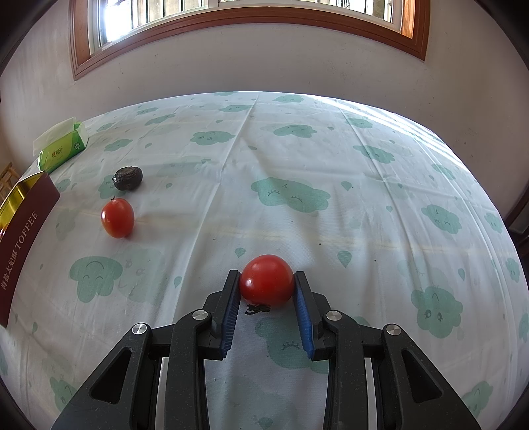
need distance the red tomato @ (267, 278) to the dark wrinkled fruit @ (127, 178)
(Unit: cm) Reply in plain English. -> The Euclidean distance from the red tomato @ (267, 278) to the dark wrinkled fruit @ (127, 178) measures 18.0 cm.
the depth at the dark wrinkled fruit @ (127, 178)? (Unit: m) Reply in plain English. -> The dark wrinkled fruit @ (127, 178) lies at roughly 0.176 m from the camera.
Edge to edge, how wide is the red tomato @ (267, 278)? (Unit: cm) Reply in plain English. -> The red tomato @ (267, 278) measures 2.9 cm across.
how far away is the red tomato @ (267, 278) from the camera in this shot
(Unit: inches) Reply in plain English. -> Looking through the camera, the red tomato @ (267, 278) is about 4.0 in away.
